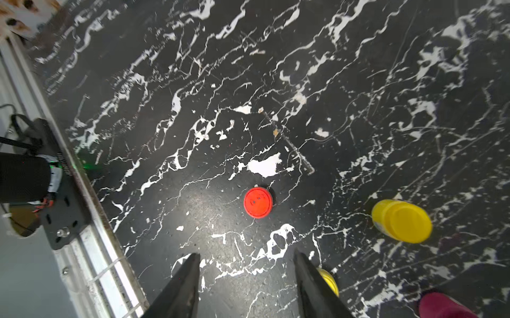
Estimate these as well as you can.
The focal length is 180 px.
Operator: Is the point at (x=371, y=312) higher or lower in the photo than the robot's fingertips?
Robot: The point at (x=371, y=312) is lower in the photo.
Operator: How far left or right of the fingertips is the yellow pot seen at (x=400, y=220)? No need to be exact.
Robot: Roughly 13cm to the right.
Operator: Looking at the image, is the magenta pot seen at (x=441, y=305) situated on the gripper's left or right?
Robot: The magenta pot seen at (x=441, y=305)? right.
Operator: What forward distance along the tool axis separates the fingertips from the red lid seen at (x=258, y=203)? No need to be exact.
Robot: Something like 10cm.
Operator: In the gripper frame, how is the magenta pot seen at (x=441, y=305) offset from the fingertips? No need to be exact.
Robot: Shift 17cm to the right, 9cm down and 3cm forward.
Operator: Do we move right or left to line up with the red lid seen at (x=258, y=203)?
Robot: Hmm, right.
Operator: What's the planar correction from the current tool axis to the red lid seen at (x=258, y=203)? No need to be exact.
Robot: The in-plane displacement from the gripper axis to the red lid seen at (x=258, y=203) amounts to 1cm to the right and 4cm down.
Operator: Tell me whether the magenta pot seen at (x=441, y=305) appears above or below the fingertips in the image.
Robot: The magenta pot seen at (x=441, y=305) appears below the fingertips in the image.
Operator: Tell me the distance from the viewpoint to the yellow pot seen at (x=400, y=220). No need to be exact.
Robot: About 15cm from the camera.
